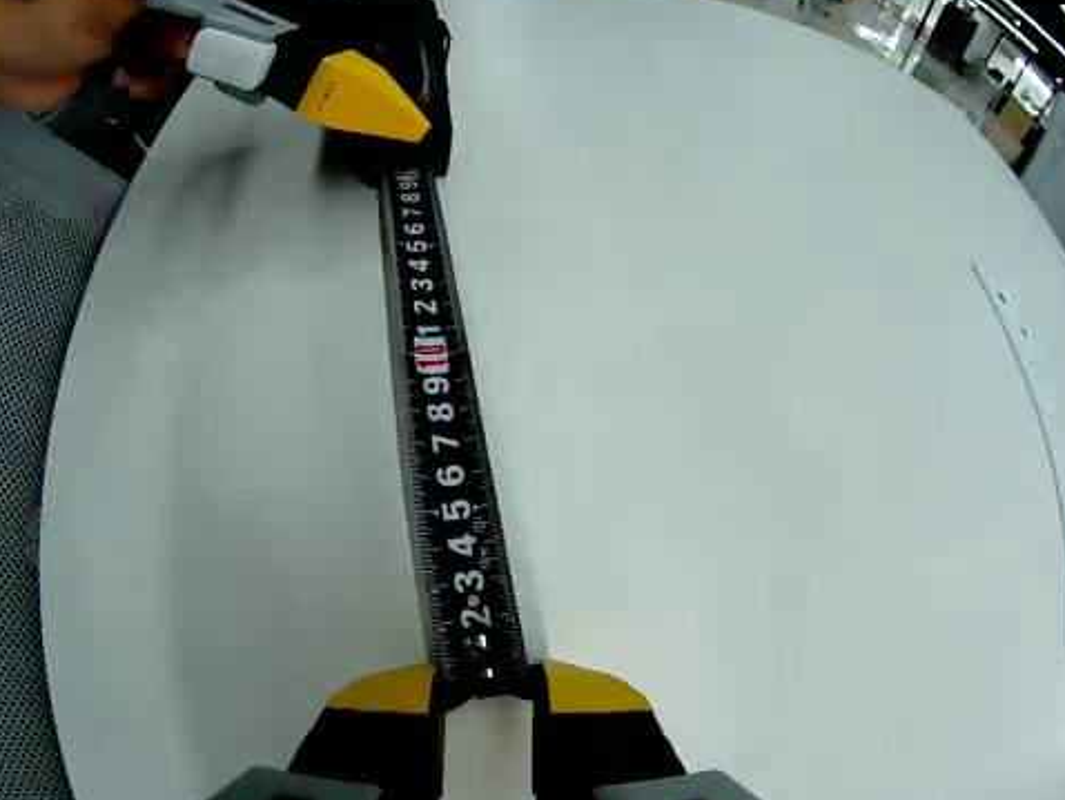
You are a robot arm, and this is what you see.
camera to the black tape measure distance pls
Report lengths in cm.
The camera is 11.4 cm from the black tape measure.

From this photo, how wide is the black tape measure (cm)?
Around 2.1 cm, I'd say.

